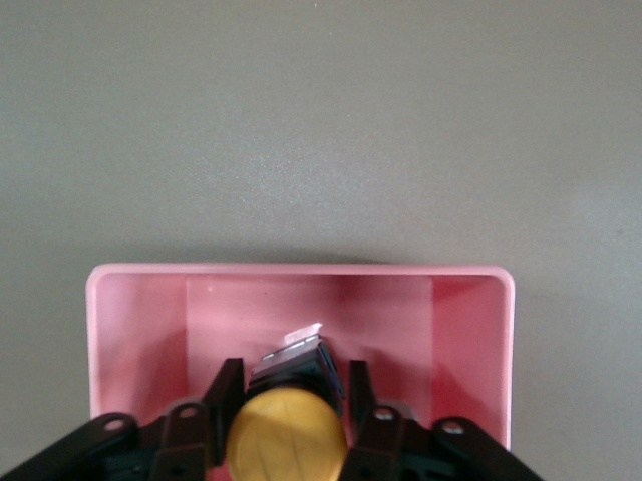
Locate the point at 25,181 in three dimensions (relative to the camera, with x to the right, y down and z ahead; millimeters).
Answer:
(-155, -31, 200)

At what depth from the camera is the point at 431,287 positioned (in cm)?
19.7

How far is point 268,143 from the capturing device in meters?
0.198

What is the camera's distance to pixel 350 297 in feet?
0.650

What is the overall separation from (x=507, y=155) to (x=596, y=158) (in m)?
0.046

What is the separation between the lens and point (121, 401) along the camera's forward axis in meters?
0.142

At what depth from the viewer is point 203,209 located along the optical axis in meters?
0.199

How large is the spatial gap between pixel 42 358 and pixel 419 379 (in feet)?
0.649

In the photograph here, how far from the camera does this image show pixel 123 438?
102 mm

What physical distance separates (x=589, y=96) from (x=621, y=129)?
0.024m

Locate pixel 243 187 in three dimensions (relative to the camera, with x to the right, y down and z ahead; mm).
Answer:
(-41, -28, 199)

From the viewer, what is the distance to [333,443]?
0.408 ft

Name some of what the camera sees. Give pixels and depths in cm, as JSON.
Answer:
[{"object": "pink box", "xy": [301, 271], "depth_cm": 14.1}]

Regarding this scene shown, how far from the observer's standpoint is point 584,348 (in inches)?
7.87

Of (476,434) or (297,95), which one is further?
(297,95)

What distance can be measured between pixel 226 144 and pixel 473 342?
0.149 meters

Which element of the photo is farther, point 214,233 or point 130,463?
point 214,233

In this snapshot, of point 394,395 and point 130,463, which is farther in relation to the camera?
point 394,395
